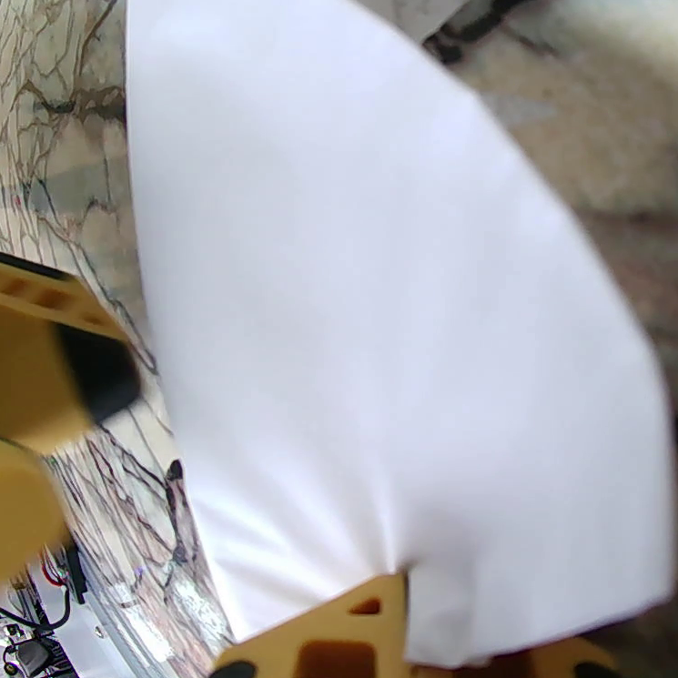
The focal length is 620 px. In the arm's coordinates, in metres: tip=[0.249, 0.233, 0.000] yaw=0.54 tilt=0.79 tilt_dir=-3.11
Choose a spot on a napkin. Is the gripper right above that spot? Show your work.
Napkin: at (341, 269)
Going straight down, the gripper lands at: (433, 554)
Offset right in the picture ≈ -0.009 m
Offset up in the picture ≈ 0.047 m
Picture right, in the arm's axes = (cos(yaw), sin(yaw)) = (cos(0.54), sin(0.54)) = (0.858, 0.514)
Picture up, in the arm's axes = (-sin(yaw), cos(yaw)) = (-0.514, 0.858)
Move = offset right × picture right + offset up × picture up = -0.009 × (0.858, 0.514) + 0.047 × (-0.514, 0.858) = (-0.032, 0.036) m
Target = tip + move = (0.249, 0.233) + (-0.032, 0.036) = (0.217, 0.269) m
Length of the move = √((-0.032)² + 0.036²) = 0.048 m
Lined up (within 0.02 m)? 0.048 ≥ 0.02, so no
